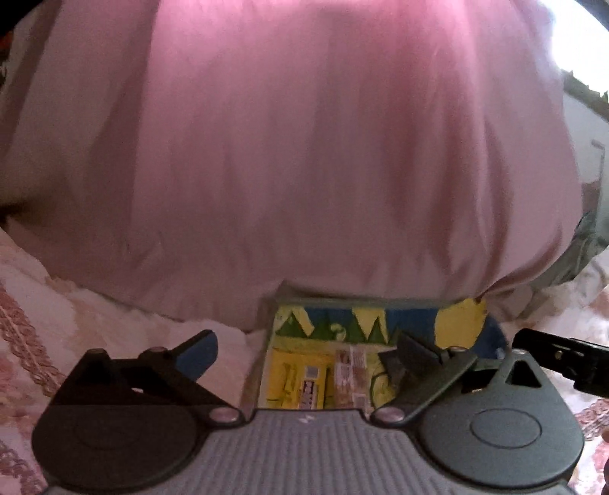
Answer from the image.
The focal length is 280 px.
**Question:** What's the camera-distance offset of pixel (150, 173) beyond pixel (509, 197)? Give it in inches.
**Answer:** 3.4 in.

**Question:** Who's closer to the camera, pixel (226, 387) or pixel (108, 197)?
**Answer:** Pixel (226, 387).

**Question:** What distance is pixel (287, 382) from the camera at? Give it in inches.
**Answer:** 12.2 in.

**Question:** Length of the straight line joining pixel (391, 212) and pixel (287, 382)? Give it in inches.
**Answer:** 12.4 in.

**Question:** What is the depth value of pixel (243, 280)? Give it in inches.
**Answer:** 18.6 in.

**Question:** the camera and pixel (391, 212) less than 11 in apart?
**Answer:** No.

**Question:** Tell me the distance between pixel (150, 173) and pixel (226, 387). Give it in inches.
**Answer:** 15.3 in.

